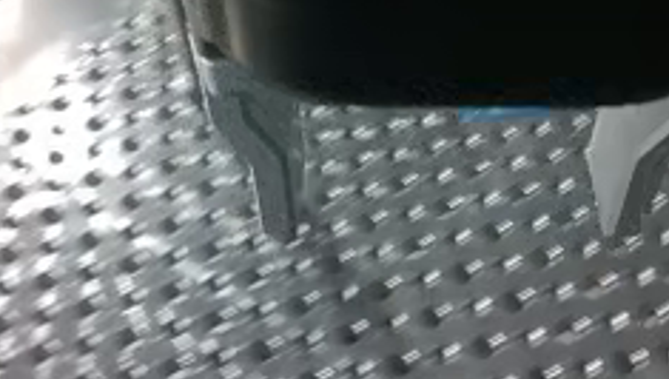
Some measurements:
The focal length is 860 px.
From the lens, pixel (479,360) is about 27.6 centimetres away.
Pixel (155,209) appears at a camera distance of 32.3 centimetres.
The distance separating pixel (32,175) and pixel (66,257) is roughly 4.4 centimetres.
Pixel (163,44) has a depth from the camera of 37.7 centimetres.
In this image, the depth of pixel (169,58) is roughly 37.1 centimetres.
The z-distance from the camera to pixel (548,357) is 27.4 centimetres.
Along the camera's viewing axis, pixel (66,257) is 31.3 centimetres out.
